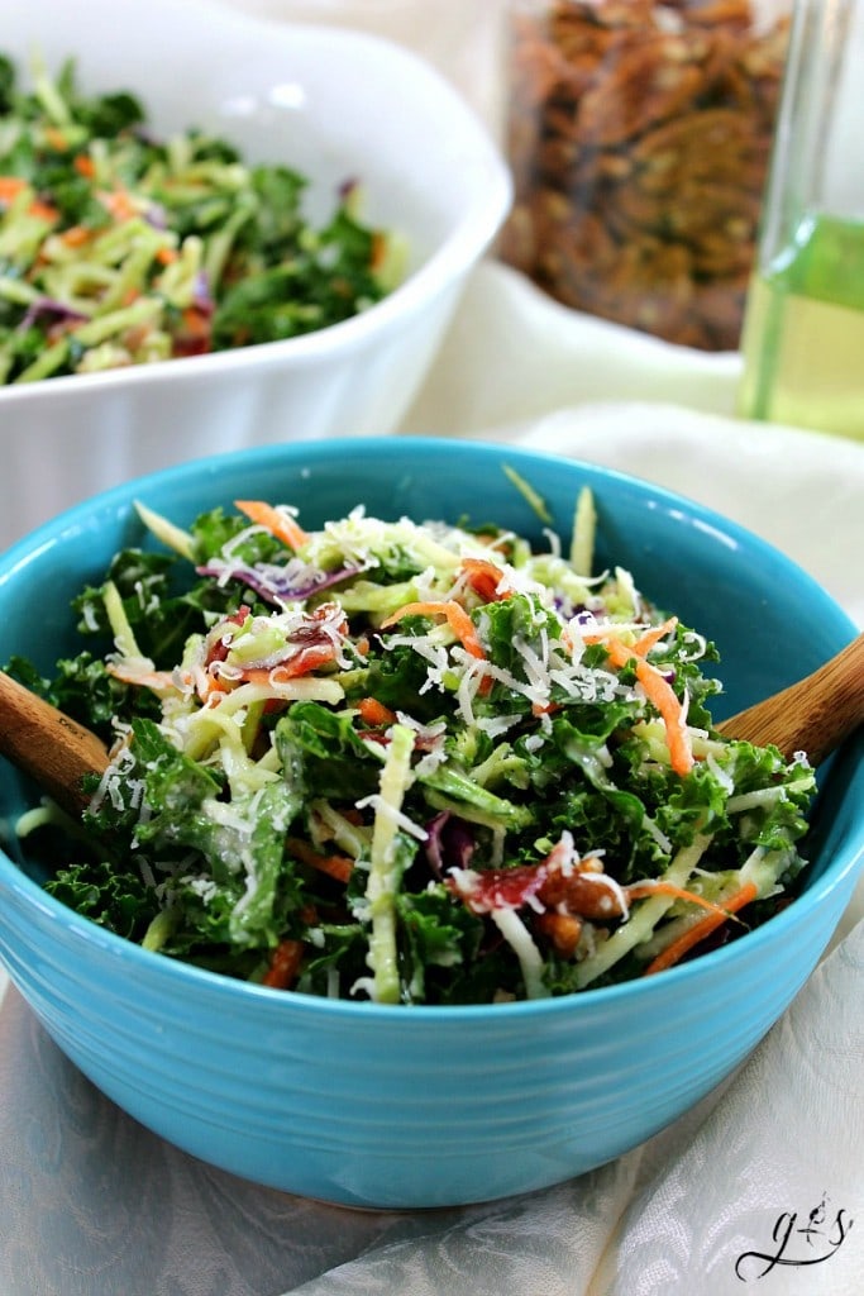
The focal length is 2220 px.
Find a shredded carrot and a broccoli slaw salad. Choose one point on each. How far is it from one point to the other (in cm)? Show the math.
Shredded carrot: pixel (653, 689), depth ~ 42.6 cm
Broccoli slaw salad: pixel (410, 761), depth ~ 41.6 cm
Offset across the image ~ 4.8 cm
Depth offset = 42.6 - 41.6 = 1.0 cm
Distance = sqrt(offset across the image**2 + depth offset**2) = sqrt(4.8**2 + 1.0**2) = 4.9 cm
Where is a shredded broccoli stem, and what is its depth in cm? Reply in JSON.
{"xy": [387, 867], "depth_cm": 39.6}
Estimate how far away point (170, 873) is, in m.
0.421
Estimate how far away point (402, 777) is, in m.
0.406
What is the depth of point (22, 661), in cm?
46.8
